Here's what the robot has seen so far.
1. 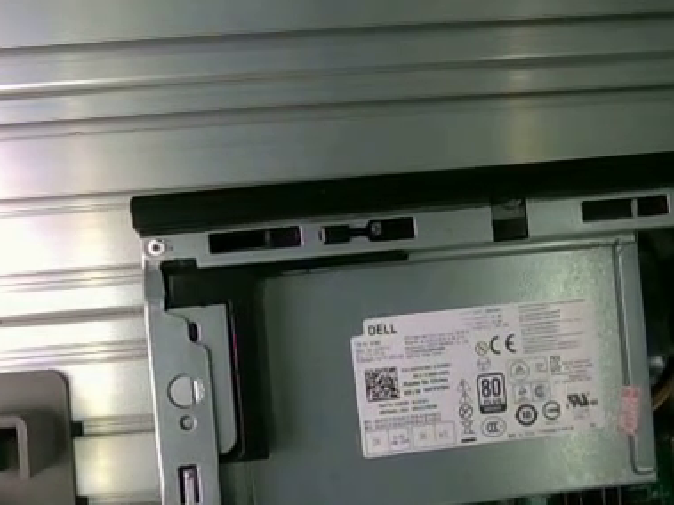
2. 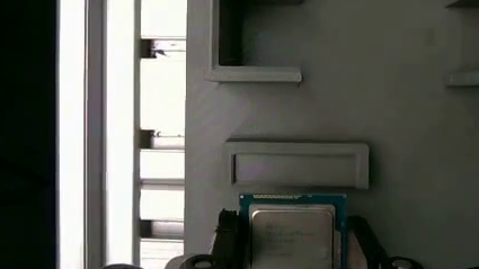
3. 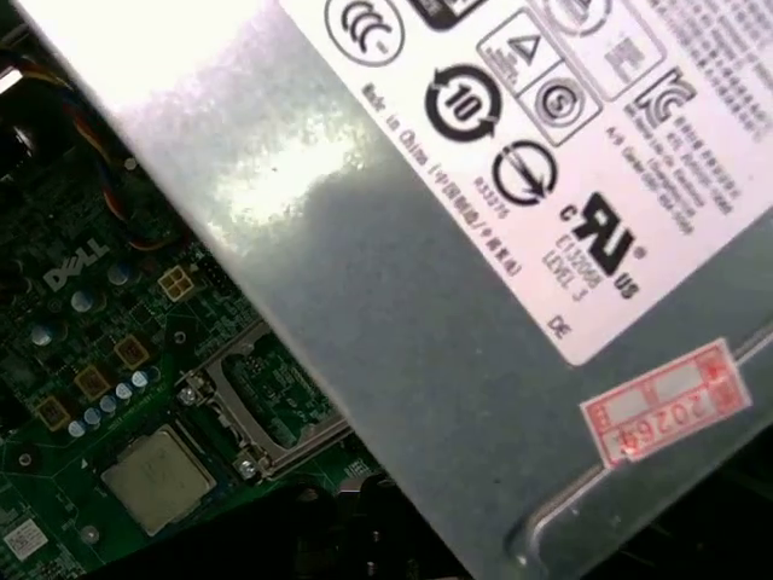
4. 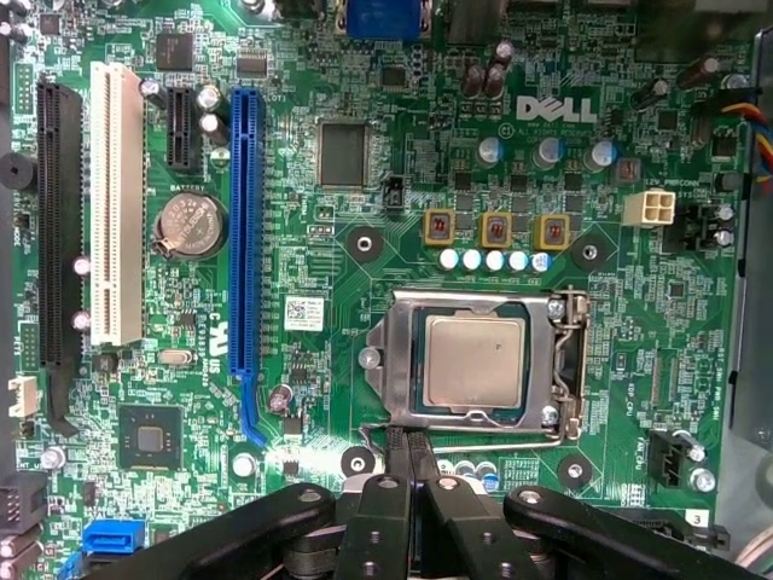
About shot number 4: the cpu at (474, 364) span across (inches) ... 1.2
